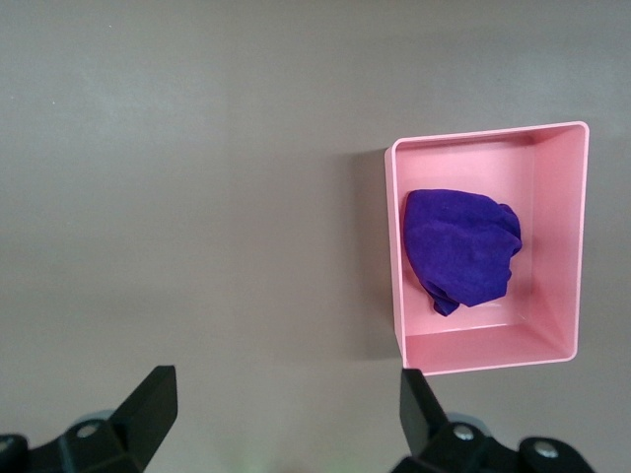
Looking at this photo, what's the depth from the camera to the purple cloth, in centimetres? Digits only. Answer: 55.9
